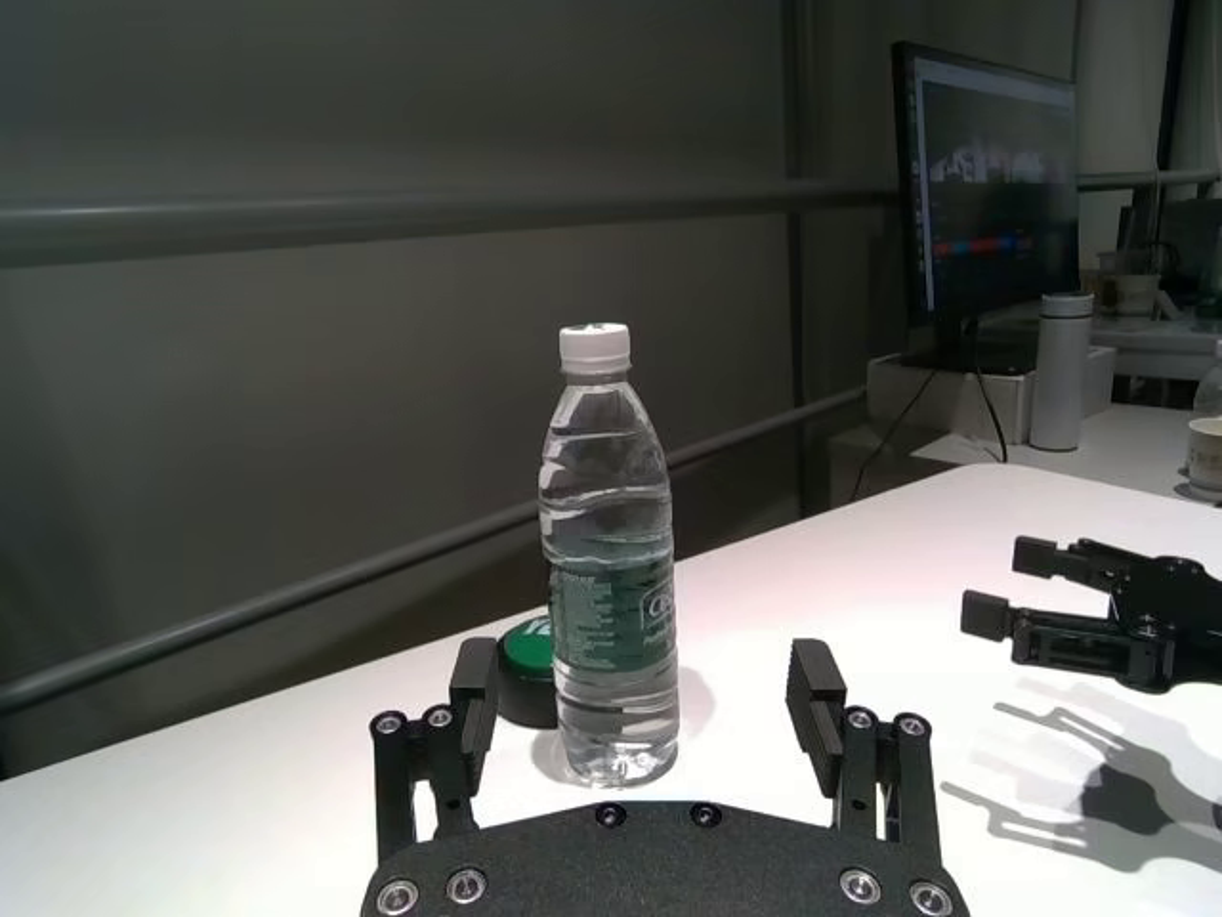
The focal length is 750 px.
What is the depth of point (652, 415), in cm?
122.2
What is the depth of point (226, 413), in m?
0.810
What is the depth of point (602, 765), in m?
0.370
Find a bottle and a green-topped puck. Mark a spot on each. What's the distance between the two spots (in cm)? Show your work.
Bottle: pixel (604, 486), depth ≈ 33.2 cm
Green-topped puck: pixel (524, 650), depth ≈ 43.8 cm
Difference in the image plane ≈ 11.1 cm
Depth difference = 43.8 - 33.2 = 10.6 cm
Straight-line distance = sqrt(difference in the image plane^2 + depth difference^2) = sqrt(11.1^2 + 10.6^2) = 15.3 cm
